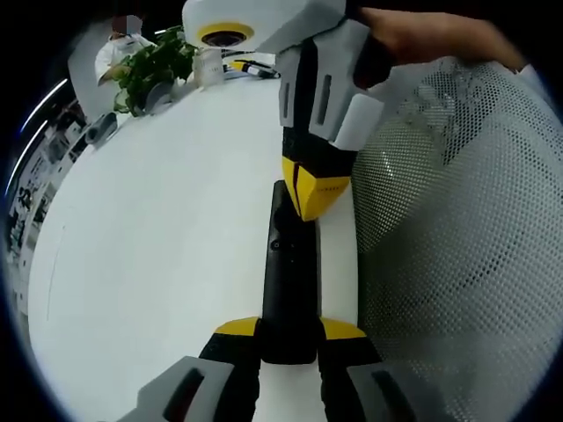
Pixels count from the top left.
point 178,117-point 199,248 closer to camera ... Point 199,248
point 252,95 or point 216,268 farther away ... Point 252,95
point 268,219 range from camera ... 16 cm
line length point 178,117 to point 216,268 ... 37 cm
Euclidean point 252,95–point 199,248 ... 35 cm
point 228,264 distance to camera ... 14 cm
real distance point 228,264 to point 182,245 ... 5 cm
